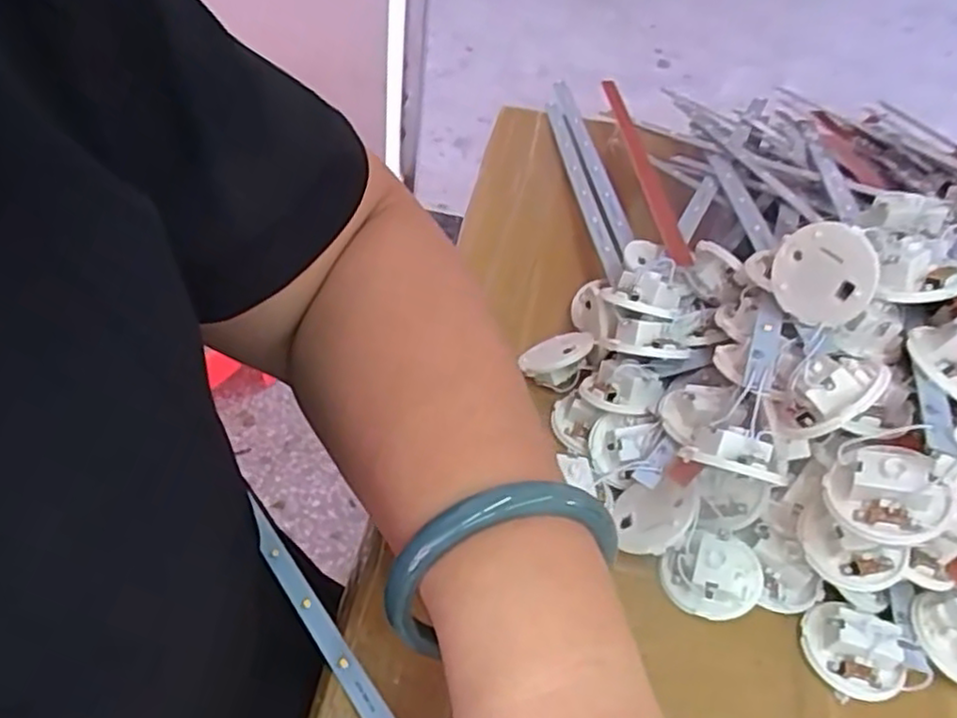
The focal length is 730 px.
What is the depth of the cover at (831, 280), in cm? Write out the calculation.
Edges: (770, 274), (880, 274)
Actual size ≈ 4.2 cm
Size in pixels = 880 - 770 = 110 px
Depth = focal length * actual size / size in pixels = 730 * 4.2 / 110 = 27.9 cm
